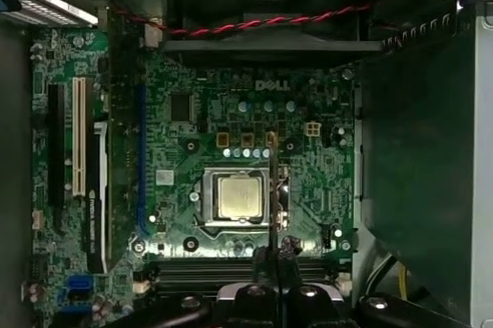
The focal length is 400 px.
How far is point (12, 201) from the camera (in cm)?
27.3
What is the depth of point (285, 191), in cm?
29.6
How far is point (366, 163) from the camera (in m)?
0.31
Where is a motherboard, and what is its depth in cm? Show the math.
Pixel: (153, 148)
Opposite edges: (33, 173), (354, 178)
Apparent size = √((354 − 33)² + (178 − 173)²) = 321 px
Real size ≈ 24.4 cm
Distance from the camera = focal length × real size ÷ apparent size = 400 × 24.4 ÷ 321 = 30.4 cm
